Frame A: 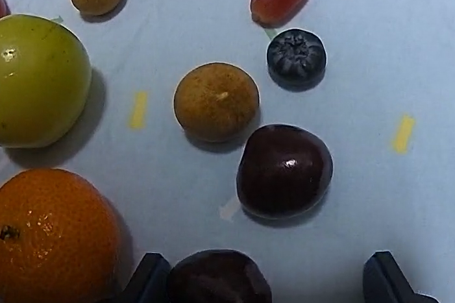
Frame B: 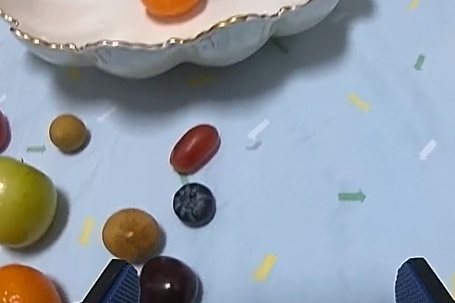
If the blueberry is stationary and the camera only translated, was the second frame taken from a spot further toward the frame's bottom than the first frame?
No.
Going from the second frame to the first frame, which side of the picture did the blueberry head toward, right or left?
Right.
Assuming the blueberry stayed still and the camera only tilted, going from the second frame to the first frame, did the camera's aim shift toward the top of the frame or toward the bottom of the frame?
Toward the bottom of the frame.
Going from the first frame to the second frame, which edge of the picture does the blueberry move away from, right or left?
Right.
